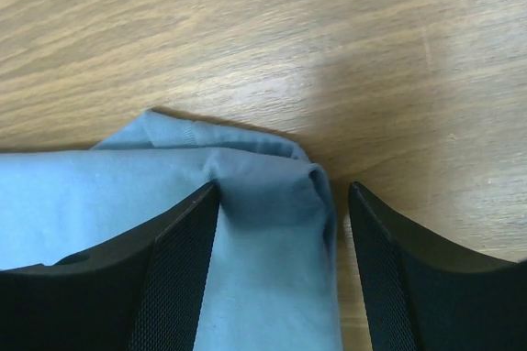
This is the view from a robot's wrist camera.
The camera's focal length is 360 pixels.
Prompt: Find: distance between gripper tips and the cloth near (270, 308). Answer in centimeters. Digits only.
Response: 5.2

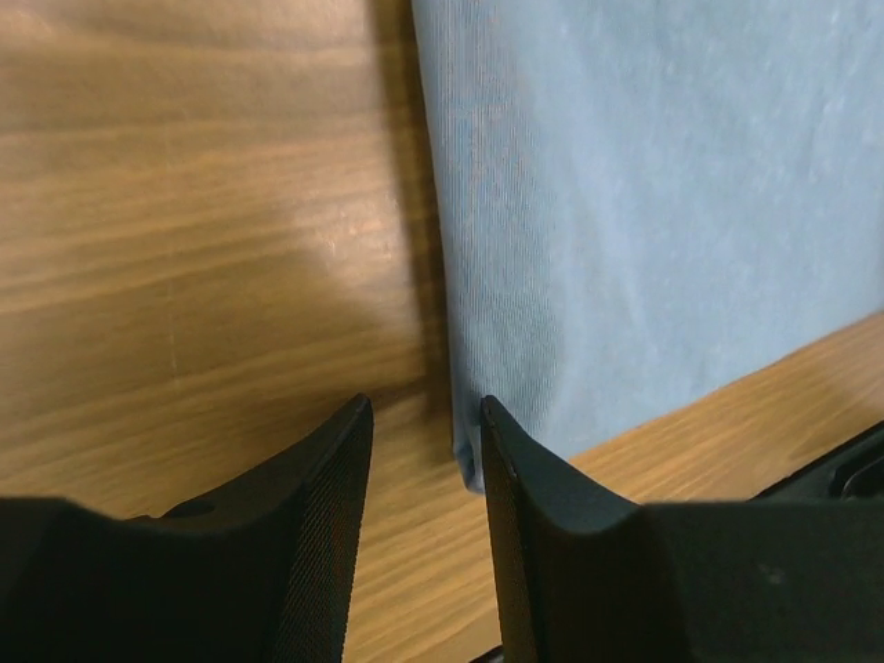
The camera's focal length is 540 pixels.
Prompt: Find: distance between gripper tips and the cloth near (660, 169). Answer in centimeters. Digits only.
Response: 10.2

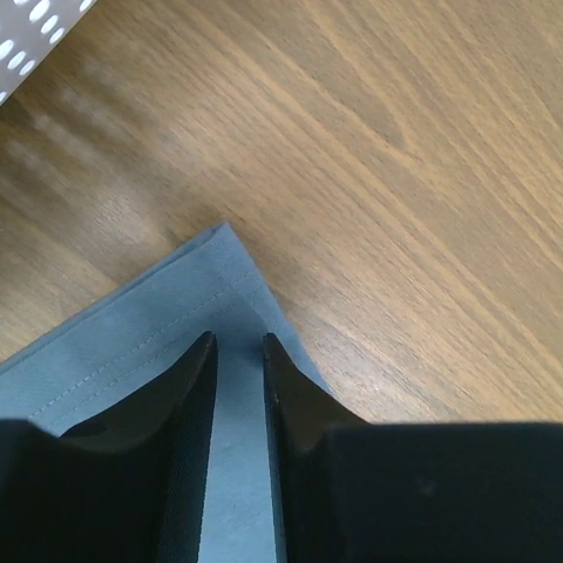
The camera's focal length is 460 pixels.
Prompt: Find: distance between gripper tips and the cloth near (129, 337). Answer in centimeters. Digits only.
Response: 3.5

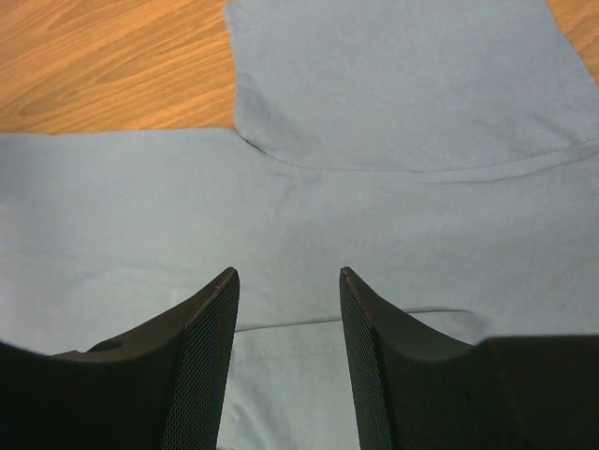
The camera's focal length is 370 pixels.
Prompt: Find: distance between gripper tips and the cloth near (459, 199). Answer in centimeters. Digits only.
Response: 14.2

